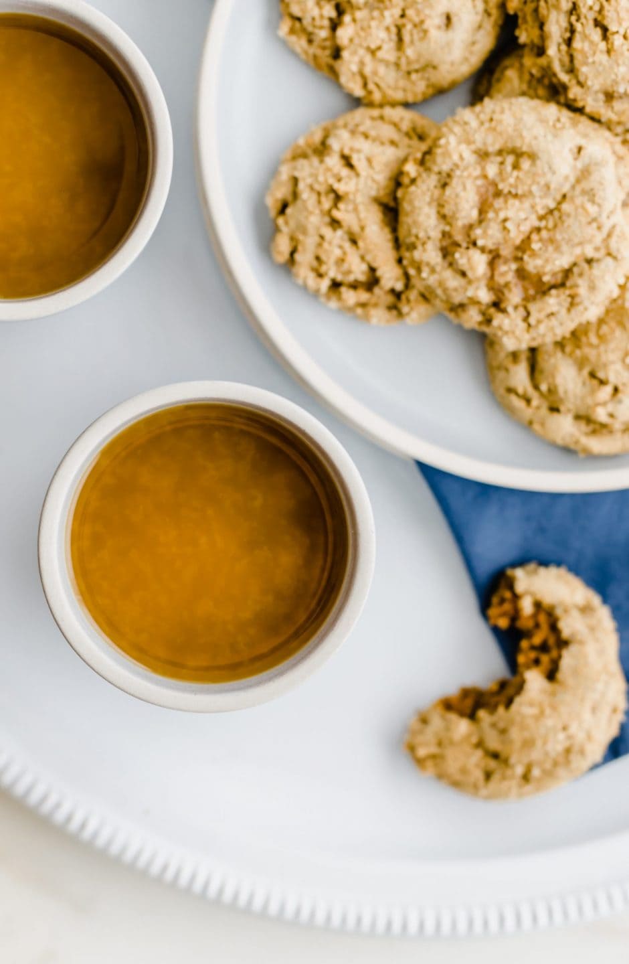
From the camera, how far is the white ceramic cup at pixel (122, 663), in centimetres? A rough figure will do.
The depth is 33 cm.
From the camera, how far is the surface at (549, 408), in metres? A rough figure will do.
0.36 m from the camera.
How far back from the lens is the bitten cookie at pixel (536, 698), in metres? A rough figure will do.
Around 0.37 m.
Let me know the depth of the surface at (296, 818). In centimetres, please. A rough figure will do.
Depth: 38 cm.
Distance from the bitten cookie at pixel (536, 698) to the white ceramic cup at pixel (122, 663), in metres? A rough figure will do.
About 0.12 m, straight-line.
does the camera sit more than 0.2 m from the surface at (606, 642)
Yes.
